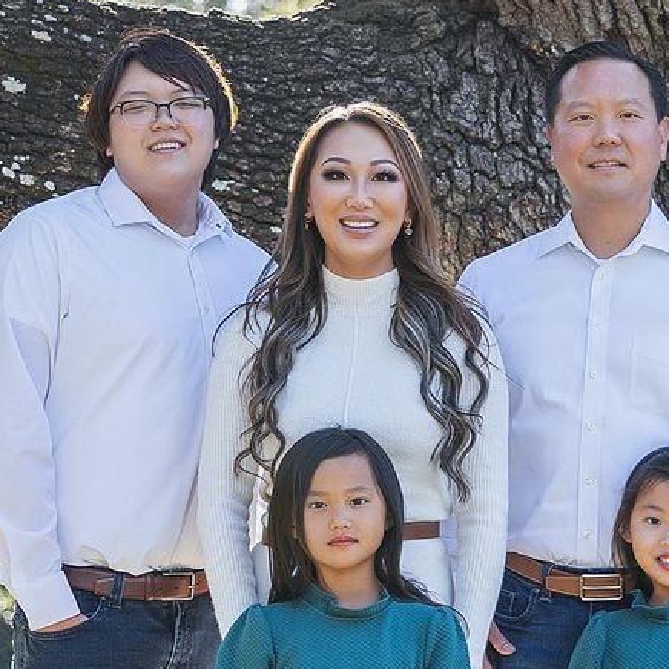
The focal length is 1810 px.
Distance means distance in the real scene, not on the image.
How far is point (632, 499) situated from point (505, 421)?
0.27 meters

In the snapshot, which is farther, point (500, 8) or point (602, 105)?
point (500, 8)

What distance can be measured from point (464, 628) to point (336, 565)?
0.27 metres

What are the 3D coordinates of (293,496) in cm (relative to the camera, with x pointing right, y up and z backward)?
(-7, -28, -310)

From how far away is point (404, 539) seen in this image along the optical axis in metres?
3.21

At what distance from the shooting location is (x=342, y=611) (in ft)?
10.1

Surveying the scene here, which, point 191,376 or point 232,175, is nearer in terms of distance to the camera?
point 191,376

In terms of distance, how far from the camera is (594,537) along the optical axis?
335 centimetres

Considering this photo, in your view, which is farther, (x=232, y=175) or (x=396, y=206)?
(x=232, y=175)

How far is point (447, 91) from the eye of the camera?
4.45 m

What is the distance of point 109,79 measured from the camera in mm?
3637

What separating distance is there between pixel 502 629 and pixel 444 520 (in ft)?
1.01

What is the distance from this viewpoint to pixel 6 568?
3.38 meters

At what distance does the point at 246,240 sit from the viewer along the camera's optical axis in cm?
385

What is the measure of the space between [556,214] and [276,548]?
1519 millimetres

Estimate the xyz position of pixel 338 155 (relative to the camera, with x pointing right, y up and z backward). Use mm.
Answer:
(9, 320, -3294)

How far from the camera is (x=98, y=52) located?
4.29m

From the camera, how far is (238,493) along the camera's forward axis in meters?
3.29

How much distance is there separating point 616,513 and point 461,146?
1331mm

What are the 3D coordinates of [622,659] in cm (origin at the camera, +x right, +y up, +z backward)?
(51, -58, -319)

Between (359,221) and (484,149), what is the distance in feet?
3.91
